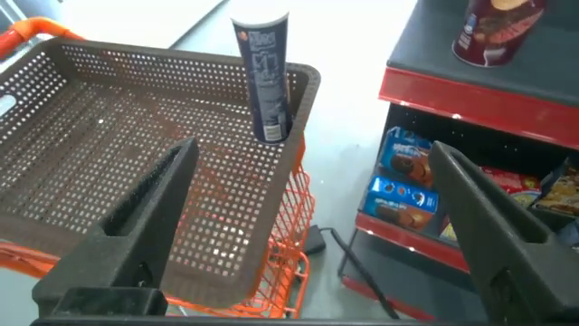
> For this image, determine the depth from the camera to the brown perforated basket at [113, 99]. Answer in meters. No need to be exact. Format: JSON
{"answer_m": 0.56}
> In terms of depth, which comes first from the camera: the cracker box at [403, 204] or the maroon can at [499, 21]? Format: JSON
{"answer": "maroon can"}
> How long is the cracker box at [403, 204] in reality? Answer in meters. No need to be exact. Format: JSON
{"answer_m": 0.13}
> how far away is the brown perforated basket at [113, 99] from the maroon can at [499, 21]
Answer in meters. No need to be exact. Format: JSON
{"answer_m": 0.61}
